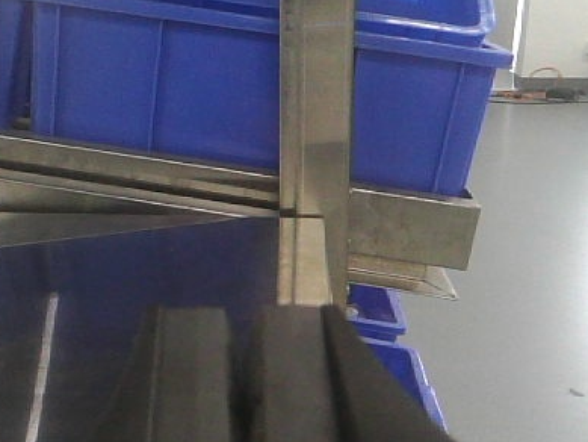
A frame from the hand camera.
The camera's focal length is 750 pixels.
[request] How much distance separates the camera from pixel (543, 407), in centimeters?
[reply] 176.2 cm
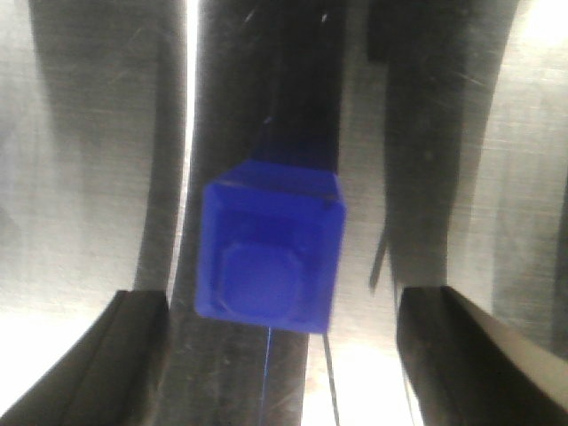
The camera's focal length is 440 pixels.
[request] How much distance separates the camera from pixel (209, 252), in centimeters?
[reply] 13.2 cm
